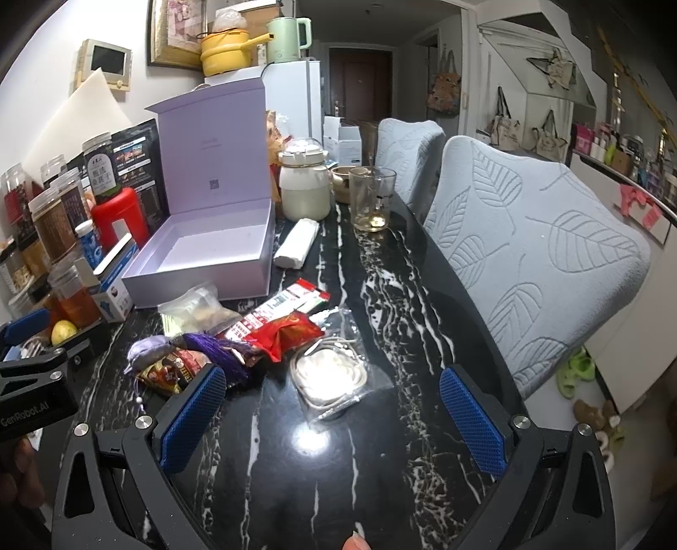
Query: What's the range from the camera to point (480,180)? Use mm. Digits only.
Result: 386
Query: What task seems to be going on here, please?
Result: Possibly packing small items into a box
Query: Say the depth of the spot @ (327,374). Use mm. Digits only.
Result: 227
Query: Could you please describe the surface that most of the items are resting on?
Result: A glossy black table with white marbling
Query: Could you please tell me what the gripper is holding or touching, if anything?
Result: The gripper is open and isn't holding anything.
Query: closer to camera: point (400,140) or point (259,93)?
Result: point (259,93)
